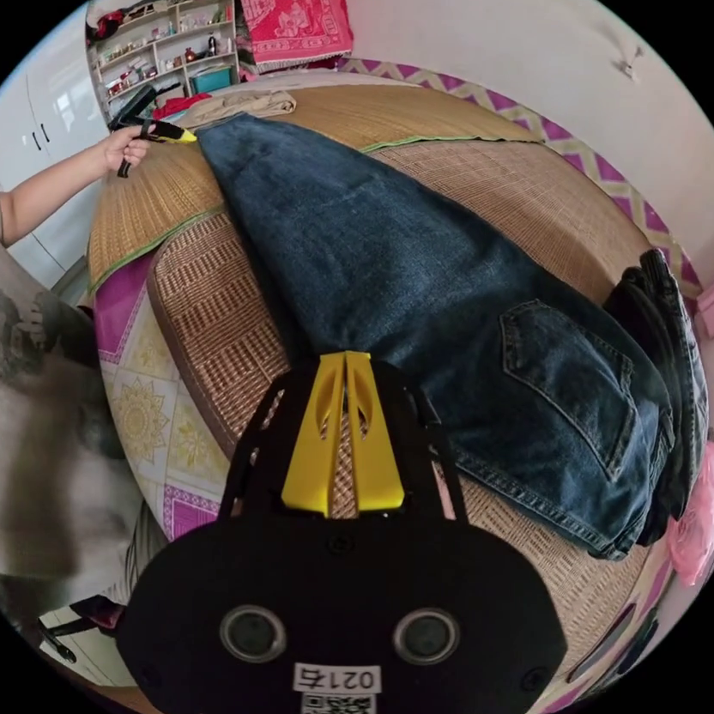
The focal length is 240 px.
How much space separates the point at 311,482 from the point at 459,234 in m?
0.330

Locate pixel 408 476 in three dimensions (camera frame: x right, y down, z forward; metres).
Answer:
(0.015, 0.035, 0.065)

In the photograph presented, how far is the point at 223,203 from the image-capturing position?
0.935ft

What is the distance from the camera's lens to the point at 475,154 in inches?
18.95

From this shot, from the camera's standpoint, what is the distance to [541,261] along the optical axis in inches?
12.30

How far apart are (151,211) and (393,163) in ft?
1.435

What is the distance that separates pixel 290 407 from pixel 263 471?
2.7cm

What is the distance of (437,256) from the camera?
0.257m

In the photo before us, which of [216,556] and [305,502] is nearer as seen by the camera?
[216,556]

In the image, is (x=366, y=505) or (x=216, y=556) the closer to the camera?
(x=216, y=556)

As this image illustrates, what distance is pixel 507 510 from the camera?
178 mm

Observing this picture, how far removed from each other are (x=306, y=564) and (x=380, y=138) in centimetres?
66.2

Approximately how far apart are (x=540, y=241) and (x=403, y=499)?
0.491 m

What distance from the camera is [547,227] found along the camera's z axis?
371mm

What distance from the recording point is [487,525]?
173 mm

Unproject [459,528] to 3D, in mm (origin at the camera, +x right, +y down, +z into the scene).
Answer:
(25, 40, 46)

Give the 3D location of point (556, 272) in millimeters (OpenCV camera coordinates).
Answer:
(332, -138, 310)

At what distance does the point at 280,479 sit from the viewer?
0.064 meters

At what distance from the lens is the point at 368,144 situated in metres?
0.391
